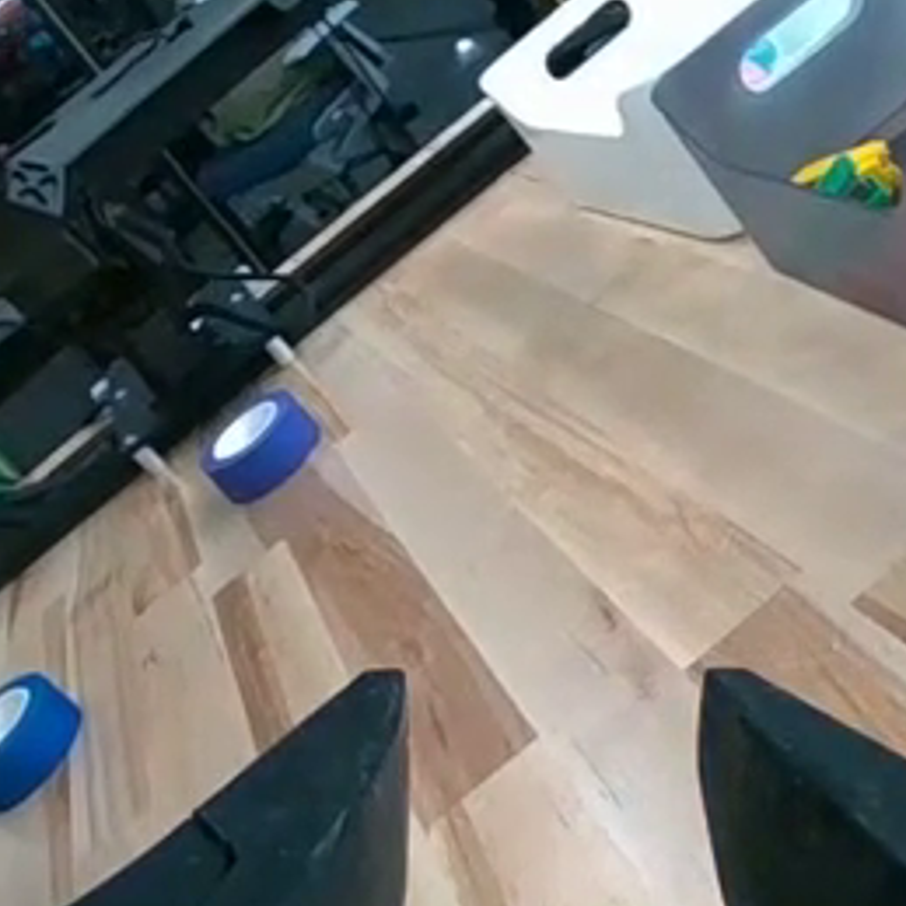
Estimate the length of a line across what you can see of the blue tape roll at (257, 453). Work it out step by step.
Physical span: about 6.0 cm
Edges: (219, 488), (301, 407)
Apparent span = sqrt((301 - 219)^2 + (488 - 407)^2) = 115 px
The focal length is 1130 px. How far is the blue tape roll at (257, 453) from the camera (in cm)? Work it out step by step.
Distance = focal length * physical span / apparent span = 1130 * 6.0 / 115 = 59.0 cm
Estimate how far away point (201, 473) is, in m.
0.660
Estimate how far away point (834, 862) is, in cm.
7.5
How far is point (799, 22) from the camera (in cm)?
43.7
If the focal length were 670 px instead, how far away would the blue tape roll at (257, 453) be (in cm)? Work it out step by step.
Distance = focal length * physical span / apparent span = 670 * 6.0 / 115 = 35.0 cm
